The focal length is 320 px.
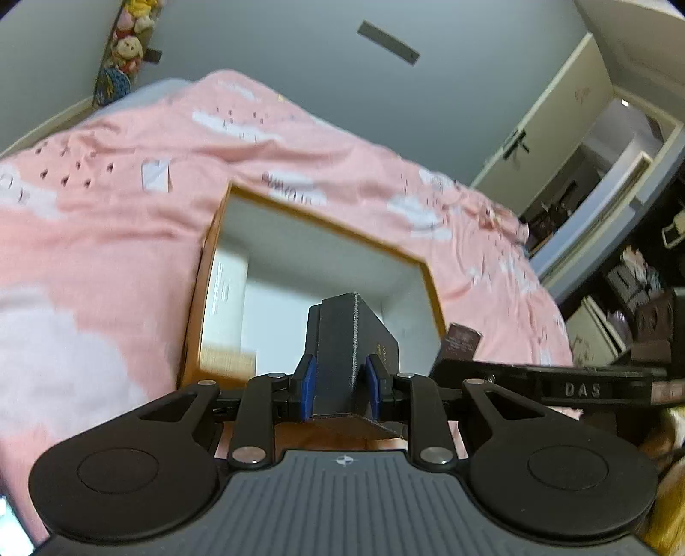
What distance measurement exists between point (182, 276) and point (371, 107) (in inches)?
72.59

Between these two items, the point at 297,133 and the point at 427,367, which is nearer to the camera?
the point at 427,367

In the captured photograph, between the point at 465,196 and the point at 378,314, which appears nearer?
the point at 378,314

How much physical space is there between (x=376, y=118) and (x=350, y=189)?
1.416m

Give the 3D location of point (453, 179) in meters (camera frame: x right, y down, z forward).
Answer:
(0.760, -0.757, 2.067)

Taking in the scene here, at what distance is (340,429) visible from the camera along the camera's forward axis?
0.147m

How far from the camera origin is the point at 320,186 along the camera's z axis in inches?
25.08

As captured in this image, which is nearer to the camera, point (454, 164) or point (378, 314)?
point (378, 314)

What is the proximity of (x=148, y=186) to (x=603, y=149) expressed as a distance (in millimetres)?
5249

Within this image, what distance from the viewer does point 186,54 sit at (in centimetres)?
136.2

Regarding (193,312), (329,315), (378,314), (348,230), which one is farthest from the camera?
(378,314)

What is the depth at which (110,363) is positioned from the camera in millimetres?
173

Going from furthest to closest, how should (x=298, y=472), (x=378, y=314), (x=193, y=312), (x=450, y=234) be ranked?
(x=450, y=234)
(x=378, y=314)
(x=193, y=312)
(x=298, y=472)

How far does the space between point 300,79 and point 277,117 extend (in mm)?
1081

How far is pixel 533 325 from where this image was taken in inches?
29.90

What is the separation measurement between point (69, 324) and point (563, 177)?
564.3 centimetres

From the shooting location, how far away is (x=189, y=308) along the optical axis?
0.981 ft

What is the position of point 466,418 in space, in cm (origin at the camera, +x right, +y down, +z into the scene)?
(3.7, 4.0, 8.7)

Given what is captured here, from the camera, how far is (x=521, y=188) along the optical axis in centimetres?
208.7

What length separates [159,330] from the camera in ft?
0.765

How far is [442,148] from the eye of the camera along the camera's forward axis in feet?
6.362

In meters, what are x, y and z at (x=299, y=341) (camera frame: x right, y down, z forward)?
(-0.057, 0.067, 0.395)

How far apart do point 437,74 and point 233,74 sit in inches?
52.41
